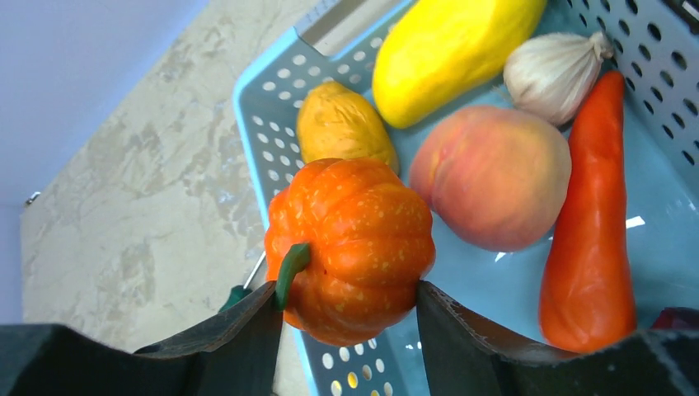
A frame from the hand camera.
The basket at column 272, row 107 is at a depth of 25.6 centimeters.
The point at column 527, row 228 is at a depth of 16.1 centimeters.
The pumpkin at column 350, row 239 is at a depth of 11.9 centimeters.
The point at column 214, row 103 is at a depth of 39.3 centimeters.
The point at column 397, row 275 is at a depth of 12.2 centimeters.
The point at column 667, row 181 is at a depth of 18.0 centimeters.
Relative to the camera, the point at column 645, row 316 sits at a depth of 17.9 centimeters.
